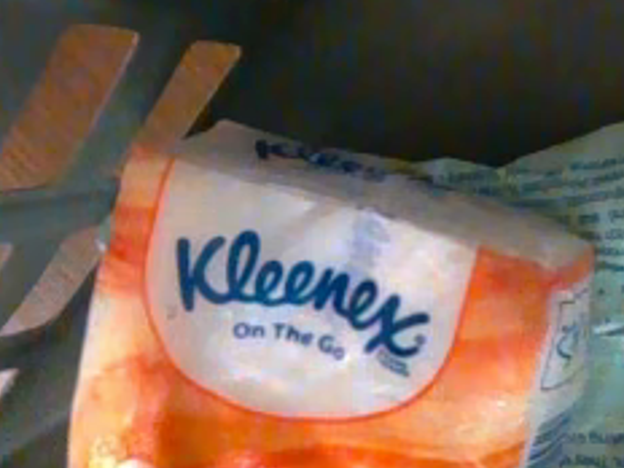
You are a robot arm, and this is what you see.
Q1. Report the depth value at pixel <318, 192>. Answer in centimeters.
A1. 9.6 centimeters

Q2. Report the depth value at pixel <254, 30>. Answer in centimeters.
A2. 13.3 centimeters

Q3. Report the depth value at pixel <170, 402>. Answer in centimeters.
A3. 10.2 centimeters

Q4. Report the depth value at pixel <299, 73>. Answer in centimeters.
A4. 14.3 centimeters

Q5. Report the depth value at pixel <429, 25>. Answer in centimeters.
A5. 13.5 centimeters

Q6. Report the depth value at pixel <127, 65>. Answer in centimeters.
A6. 11.9 centimeters

